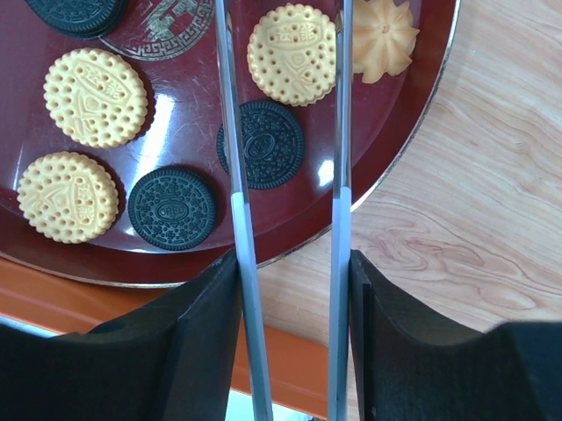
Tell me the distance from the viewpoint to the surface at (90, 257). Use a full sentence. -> From the look of it, the surface at (90, 257) is 21 centimeters from the camera.
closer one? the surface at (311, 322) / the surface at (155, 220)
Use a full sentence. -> Of the surface at (311, 322) and the surface at (155, 220), nearest the camera position is the surface at (155, 220).
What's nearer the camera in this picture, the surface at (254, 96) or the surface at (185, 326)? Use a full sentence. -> Between the surface at (185, 326) and the surface at (254, 96), the nearer to the camera turns out to be the surface at (185, 326).
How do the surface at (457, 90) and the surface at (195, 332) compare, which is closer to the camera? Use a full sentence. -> Of the surface at (457, 90) and the surface at (195, 332), the camera is closer to the surface at (195, 332).
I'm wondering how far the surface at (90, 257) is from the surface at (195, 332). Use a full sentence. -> The surface at (195, 332) and the surface at (90, 257) sit about 15 centimeters from each other.
